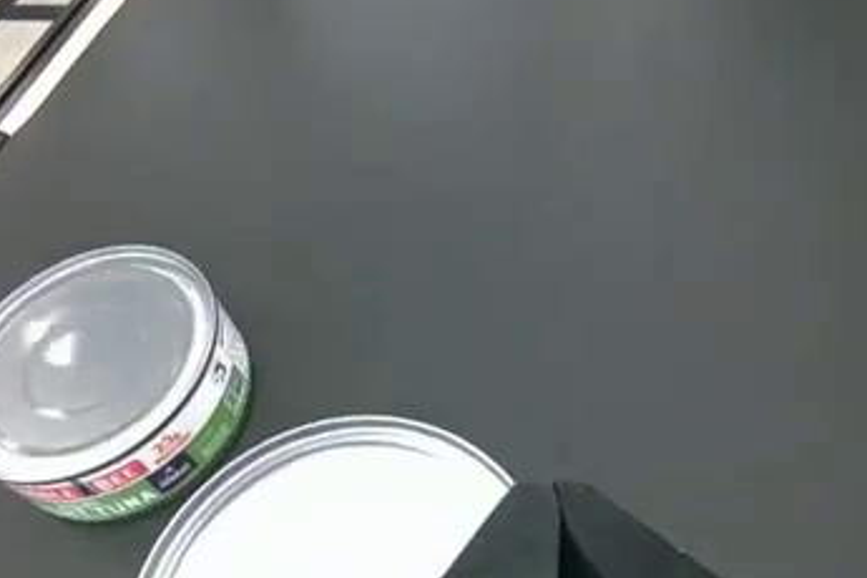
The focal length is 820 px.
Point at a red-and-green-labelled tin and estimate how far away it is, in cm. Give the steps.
Location: (101, 380)
Edge pixels: (6, 484), (207, 284)
Span in pixels = √((207 − 6)² + (484 − 284)²) = 284 px
True span ≈ 8.0 cm
Depth = focal length × true span / span in pixels = 820 × 8.0 / 284 = 23.1 cm
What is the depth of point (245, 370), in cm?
26.3
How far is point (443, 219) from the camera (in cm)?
29.7
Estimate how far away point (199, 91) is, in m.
0.368
